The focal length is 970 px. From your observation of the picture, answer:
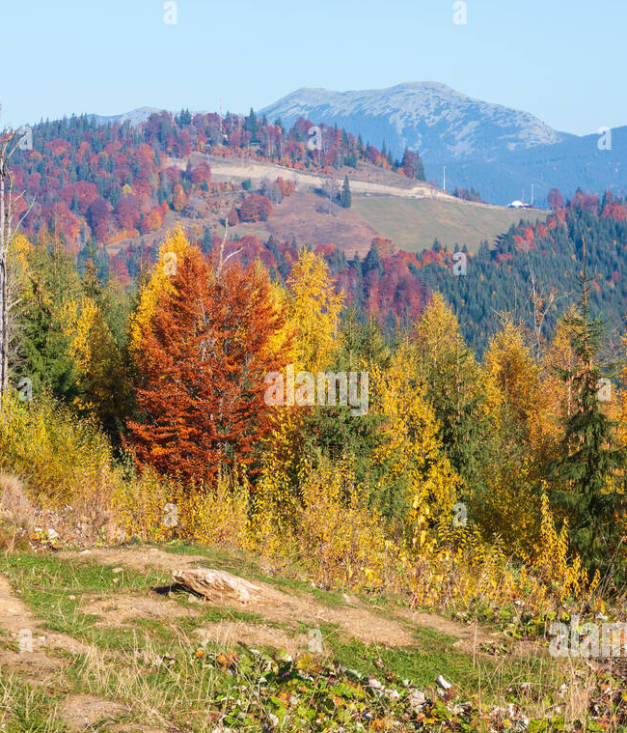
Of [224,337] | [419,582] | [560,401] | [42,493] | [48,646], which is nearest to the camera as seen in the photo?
[48,646]

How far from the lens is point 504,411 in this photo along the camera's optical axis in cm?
5124

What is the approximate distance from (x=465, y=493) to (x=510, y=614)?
19.9 meters

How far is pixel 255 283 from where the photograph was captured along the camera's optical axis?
41.8 metres

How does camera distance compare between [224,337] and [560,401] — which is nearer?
[224,337]

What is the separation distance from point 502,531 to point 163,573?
746 inches

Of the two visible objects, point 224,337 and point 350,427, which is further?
point 224,337

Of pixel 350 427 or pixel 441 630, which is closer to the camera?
pixel 441 630

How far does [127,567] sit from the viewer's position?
15.3 m

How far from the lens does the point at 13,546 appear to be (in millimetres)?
16745

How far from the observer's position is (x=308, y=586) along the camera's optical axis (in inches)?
613

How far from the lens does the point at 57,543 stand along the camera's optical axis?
57.0 ft

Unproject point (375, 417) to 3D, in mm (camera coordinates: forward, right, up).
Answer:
(30705, 1964, -1631)

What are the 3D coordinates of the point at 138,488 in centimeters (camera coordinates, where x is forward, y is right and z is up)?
(2740, -495, -345)

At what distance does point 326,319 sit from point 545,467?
18011 millimetres

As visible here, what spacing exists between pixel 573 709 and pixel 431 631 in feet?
13.1

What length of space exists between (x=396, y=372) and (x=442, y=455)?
3.45 m

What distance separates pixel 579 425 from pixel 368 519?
273 inches

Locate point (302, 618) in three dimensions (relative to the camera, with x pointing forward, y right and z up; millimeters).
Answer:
(13686, -158, -3593)

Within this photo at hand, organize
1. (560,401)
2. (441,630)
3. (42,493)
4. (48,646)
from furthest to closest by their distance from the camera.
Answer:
(560,401), (42,493), (441,630), (48,646)

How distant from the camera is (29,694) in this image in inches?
403

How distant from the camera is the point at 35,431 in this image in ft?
85.7

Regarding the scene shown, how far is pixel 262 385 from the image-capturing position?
123 ft
